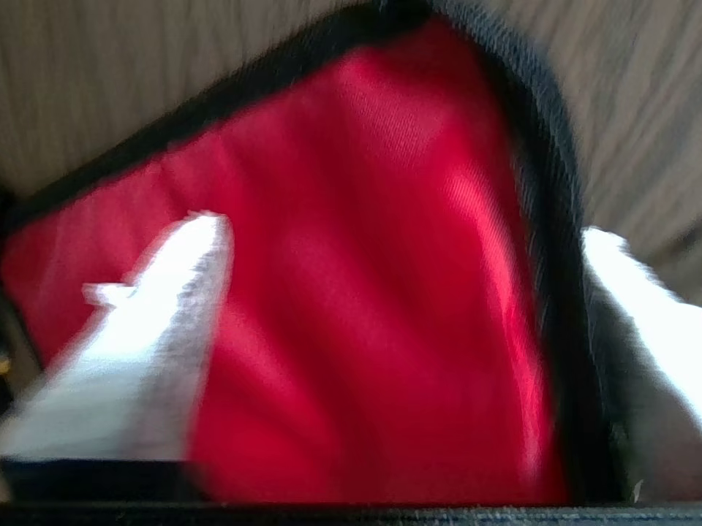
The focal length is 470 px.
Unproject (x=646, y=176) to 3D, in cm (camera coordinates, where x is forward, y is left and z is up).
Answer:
(14.5, -9.1, 2.7)

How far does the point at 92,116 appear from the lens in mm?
197

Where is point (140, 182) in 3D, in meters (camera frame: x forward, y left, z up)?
(0.178, 0.079, 0.030)

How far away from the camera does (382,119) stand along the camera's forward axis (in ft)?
0.427

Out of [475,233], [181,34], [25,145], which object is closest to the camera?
[475,233]

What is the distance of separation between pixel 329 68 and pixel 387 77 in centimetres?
1.8

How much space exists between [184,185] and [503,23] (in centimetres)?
11.5

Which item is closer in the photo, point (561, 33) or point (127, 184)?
point (561, 33)

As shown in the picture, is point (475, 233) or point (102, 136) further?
point (102, 136)

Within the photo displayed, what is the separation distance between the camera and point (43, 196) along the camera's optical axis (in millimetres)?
215

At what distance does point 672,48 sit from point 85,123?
0.695 ft

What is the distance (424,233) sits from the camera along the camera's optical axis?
134mm

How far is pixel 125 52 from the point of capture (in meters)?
0.175

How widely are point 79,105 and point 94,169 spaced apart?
2.8 centimetres

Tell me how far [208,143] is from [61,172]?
10.7cm

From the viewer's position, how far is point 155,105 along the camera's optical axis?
18.3 cm

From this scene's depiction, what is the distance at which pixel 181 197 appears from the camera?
6.66 inches

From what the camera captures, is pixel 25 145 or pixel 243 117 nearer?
pixel 243 117

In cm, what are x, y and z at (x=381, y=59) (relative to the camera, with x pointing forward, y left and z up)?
(12.8, -0.8, 5.5)

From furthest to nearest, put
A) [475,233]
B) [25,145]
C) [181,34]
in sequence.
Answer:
[25,145] → [181,34] → [475,233]

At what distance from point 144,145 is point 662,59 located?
0.555 ft

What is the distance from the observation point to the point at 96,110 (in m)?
0.195

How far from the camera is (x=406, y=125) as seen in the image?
5.03 inches
